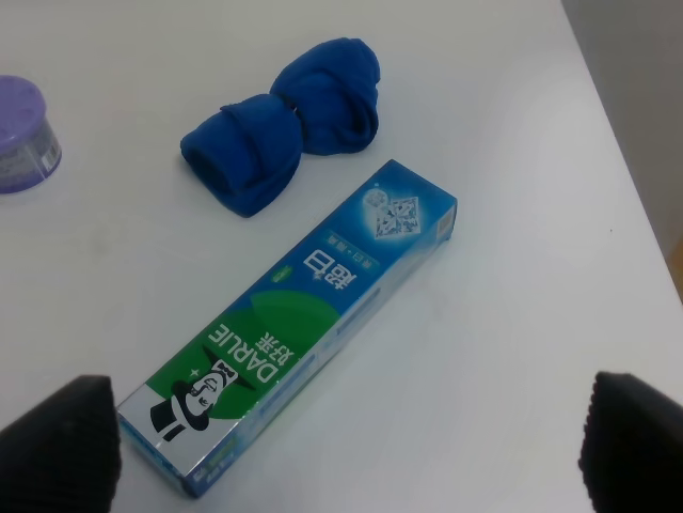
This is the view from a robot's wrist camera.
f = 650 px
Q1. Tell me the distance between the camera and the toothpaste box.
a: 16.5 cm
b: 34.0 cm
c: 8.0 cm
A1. b

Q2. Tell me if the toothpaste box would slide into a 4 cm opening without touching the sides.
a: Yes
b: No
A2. b

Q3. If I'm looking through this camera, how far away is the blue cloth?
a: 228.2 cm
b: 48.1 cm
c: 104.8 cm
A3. b

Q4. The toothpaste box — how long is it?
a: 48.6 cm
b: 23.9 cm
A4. b

